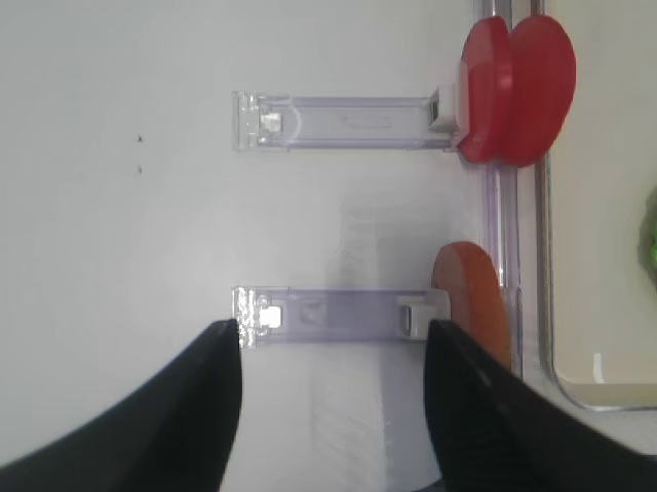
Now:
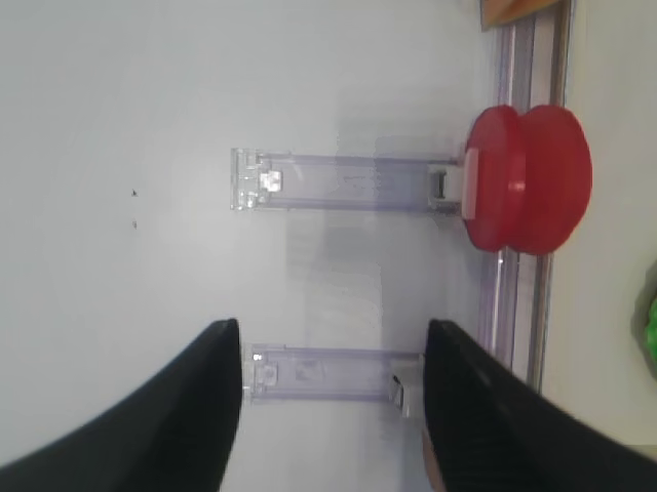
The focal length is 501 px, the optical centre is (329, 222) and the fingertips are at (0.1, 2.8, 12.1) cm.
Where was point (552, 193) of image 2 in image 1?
[540, 89]
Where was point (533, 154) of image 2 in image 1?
[519, 58]
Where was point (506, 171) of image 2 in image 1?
[494, 70]
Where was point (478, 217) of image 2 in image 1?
[472, 132]
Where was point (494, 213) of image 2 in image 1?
[485, 119]
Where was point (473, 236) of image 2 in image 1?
[468, 153]
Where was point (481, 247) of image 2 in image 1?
[476, 161]
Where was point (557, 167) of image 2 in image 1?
[543, 64]
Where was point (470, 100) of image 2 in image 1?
[456, 35]
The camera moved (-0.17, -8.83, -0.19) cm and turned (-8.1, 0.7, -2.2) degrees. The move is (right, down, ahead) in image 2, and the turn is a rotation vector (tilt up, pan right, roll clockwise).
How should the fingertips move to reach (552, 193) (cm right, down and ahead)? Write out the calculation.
Match in image 1: (540, 89)
Lens distortion: small
Corrected for the turn = (540, 89) rotated by (8.1, -0.7, 2.2) degrees = (549, 19)
Parallax in y = 19 - 193 = -174 px
Pixels from centre = 19 - 222 = -203 px
Depth = (focal length · move down - pixels from centre · move ahead) / parallax = (501 · (-8.83) - (-203) · (-0.19)) / (-174) = (-4423.83 - 38.57) / (-174) = -4462.4 / (-174) = 25.6 cm
Right of the camera = (x - centre x) · depth / focal length = (552 - 329) · 25.6 / 501 = 11.4 cm
Down from the camera = (y - centre y) · depth / focal length = (193 - 222) · 25.6 / 501 = -1.5 cm
Offset = (right, down, depth) - fingertips = (11.4, -1.5, 25.6) - (0.1, 2.8, 12.1) = (11.3, -4.3, 13.5) cm
Would closing now pinch that exact spot? no
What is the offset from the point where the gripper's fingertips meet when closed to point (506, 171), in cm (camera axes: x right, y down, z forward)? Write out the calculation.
Match in image 1: (494, 70)
Lens distortion: small
Corrected for the turn = (494, 70) rotated by (8.1, -0.7, 2.2) degrees = (503, -4)
Parallax in y = -4 - 171 = -175 px
Pixels from centre = -4 - 222 = -226 px
Depth = (focal length · move down - pixels from centre · move ahead) / parallax = (501 · (-8.83) - (-226) · (-0.19)) / (-175) = (-4423.83 - 42.94) / (-175) = -4466.77 / (-175) = 25.5 cm
Right of the camera = (x - centre x) · depth / focal length = (506 - 329) · 25.5 / 501 = 9.0 cm
Down from the camera = (y - centre y) · depth / focal length = (171 - 222) · 25.5 / 501 = -2.6 cm
Offset = (right, down, depth) - fingertips = (9.0, -2.6, 25.5) - (0.1, 2.8, 12.1) = (8.9, -5.4, 13.4) cm
Would closing now pinch that exact spot? no
